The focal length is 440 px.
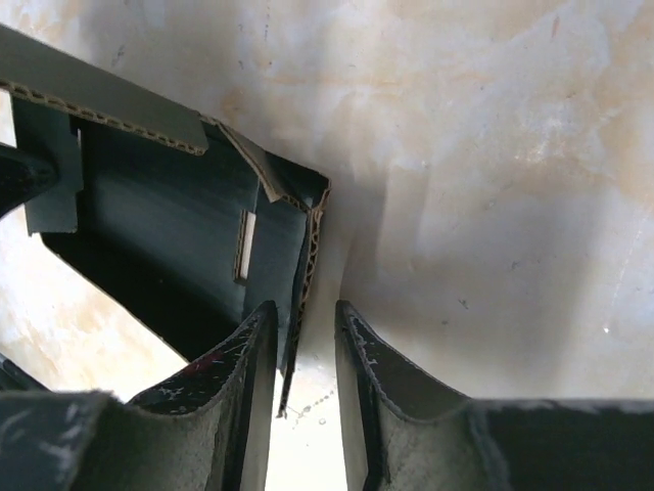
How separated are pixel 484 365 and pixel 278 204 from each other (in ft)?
0.271

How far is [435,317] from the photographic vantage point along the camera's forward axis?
13.4cm

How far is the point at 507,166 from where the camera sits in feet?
0.371

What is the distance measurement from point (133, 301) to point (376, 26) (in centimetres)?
15.2

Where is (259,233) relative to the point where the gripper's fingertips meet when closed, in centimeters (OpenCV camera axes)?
(-1.8, -2.6, 1.1)

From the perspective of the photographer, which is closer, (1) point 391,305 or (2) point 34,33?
(1) point 391,305

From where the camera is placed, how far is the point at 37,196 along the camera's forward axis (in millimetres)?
204

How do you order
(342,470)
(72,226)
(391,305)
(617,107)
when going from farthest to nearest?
1. (72,226)
2. (342,470)
3. (391,305)
4. (617,107)

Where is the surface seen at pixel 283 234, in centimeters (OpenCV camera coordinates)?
(-1.5, -0.4, 15.3)

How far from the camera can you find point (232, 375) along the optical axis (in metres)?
0.083

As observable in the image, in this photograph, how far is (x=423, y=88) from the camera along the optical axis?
0.121m

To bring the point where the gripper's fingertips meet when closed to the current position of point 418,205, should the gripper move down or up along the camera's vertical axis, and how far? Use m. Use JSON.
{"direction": "up", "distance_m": 0.033}

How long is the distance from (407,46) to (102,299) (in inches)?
8.51

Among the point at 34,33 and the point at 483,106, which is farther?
the point at 34,33

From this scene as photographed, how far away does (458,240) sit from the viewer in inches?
4.90

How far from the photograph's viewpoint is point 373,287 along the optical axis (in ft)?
0.472

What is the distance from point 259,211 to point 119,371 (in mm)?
165

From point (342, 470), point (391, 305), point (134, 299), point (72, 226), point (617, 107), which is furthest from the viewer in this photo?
point (72, 226)

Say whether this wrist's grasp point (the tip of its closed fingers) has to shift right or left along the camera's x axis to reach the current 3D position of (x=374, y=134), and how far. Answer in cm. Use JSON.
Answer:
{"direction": "right", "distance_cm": 2.1}

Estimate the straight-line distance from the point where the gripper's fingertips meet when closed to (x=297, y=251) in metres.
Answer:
0.020

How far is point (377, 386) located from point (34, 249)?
0.292m

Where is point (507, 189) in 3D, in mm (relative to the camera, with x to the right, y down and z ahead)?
(46, -14, 114)

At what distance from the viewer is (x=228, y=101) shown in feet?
0.530

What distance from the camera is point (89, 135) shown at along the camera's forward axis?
0.210 metres

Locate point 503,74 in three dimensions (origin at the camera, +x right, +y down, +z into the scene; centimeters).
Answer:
(4.3, -4.2, 10.9)

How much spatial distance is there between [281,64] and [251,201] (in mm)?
48

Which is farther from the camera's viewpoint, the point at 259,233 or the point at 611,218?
the point at 259,233
